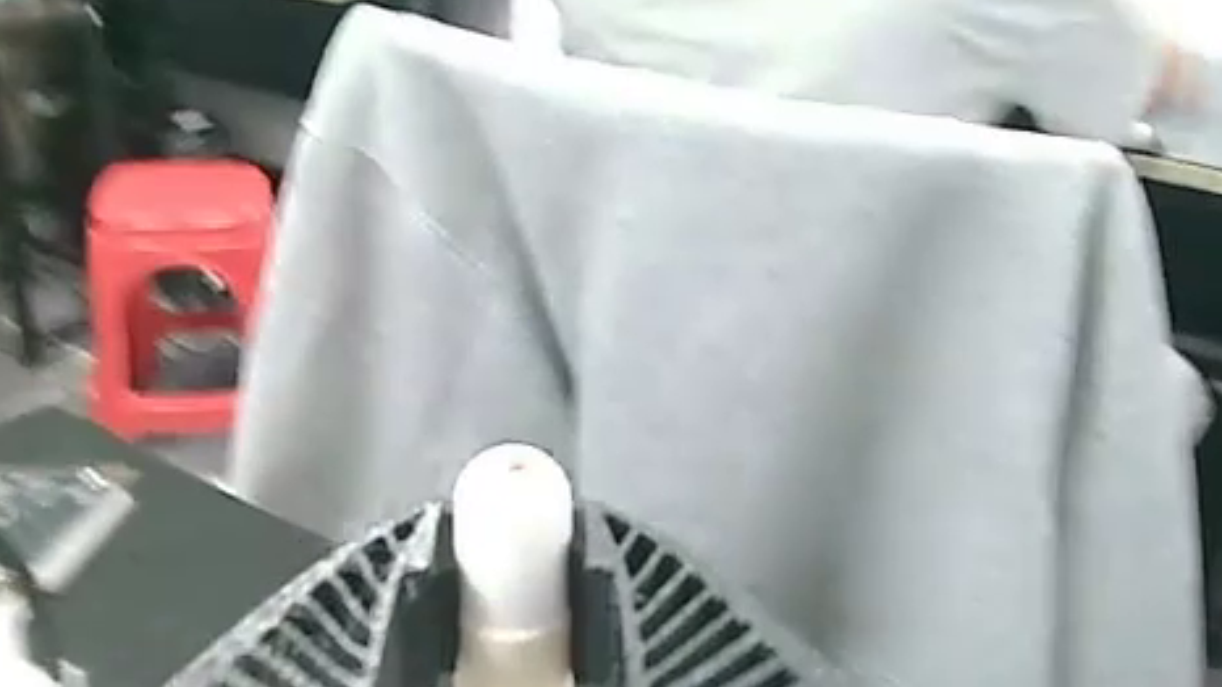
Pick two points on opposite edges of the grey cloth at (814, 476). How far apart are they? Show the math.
True size ≈ 52.4 cm
Edges: (247, 374), (1196, 546)
Size in the image = sqrt((1196 - 247)^2 + (546 - 374)^2) = 964 px
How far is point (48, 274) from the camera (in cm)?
210.1
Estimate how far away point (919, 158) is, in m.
0.529
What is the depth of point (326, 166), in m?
0.664
